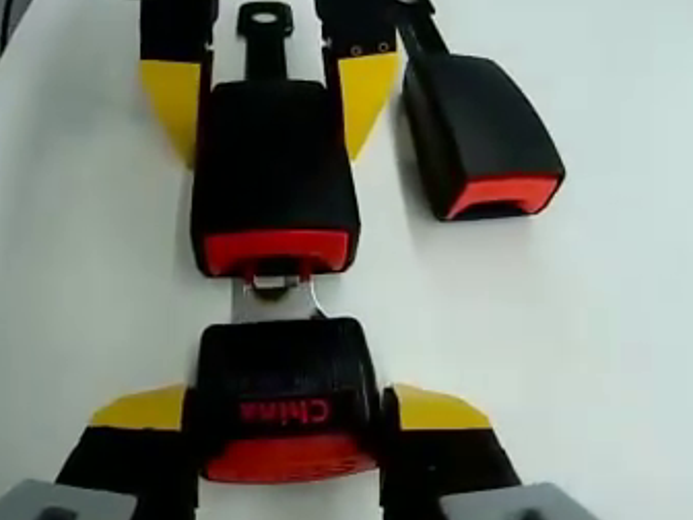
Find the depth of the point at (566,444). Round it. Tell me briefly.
The point at (566,444) has a depth from the camera of 14 centimeters.
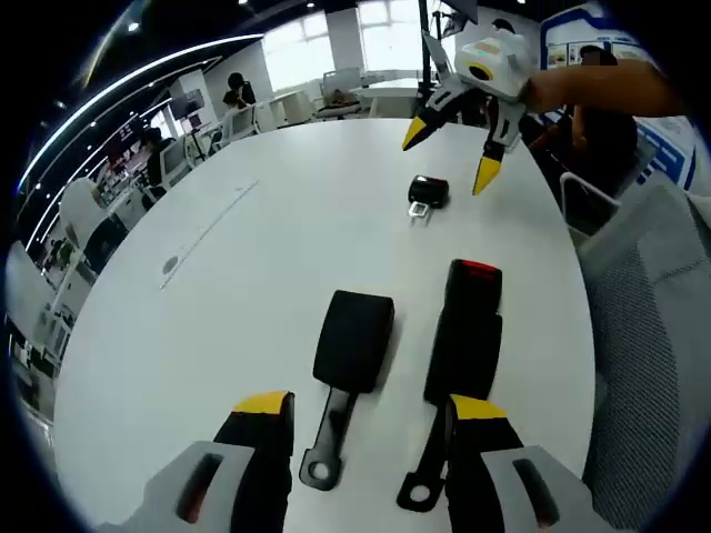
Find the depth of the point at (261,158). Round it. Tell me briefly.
The point at (261,158) has a depth from the camera of 51 centimeters.
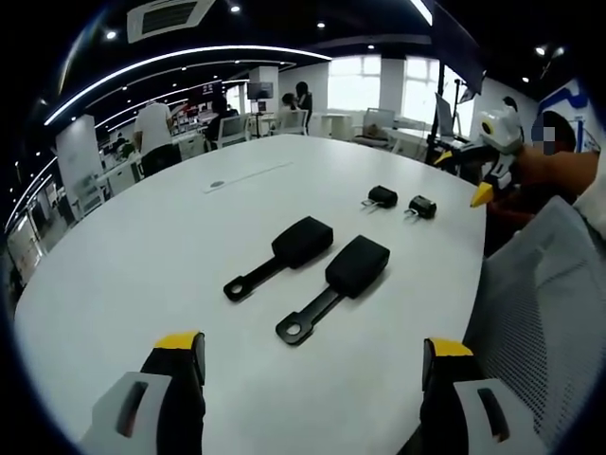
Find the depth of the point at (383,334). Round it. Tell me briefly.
The point at (383,334) has a depth from the camera of 18 centimeters.
